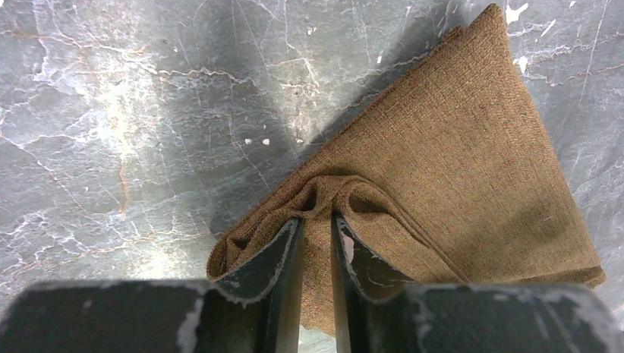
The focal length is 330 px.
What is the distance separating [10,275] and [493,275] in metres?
0.253

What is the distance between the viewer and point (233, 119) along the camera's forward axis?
0.125 meters

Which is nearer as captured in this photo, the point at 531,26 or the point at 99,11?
the point at 99,11

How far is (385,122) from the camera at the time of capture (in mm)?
135

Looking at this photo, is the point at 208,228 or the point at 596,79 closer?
the point at 208,228

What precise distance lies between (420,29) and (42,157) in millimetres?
145

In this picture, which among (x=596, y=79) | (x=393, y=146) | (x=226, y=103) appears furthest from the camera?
(x=596, y=79)

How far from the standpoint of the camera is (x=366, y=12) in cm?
12.0

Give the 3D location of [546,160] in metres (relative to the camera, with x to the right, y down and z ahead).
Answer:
(0.120, -0.008, 0.164)

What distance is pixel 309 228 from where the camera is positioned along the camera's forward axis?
145mm

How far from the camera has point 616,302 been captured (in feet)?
1.093

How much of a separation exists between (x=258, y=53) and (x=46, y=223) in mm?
101

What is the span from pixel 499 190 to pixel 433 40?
0.089m

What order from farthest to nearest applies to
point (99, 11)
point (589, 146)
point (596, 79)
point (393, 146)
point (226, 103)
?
point (589, 146), point (596, 79), point (393, 146), point (226, 103), point (99, 11)

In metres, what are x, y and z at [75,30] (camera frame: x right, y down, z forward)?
(-0.070, -0.043, 0.099)

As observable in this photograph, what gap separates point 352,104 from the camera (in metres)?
0.136

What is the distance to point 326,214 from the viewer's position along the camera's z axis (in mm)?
143

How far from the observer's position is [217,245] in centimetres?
14.6

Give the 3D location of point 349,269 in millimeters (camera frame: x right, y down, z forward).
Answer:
(10, 24, 84)

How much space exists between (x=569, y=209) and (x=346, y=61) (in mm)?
166

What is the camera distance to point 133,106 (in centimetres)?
11.3

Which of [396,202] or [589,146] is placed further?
[589,146]

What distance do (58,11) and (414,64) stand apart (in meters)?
0.122
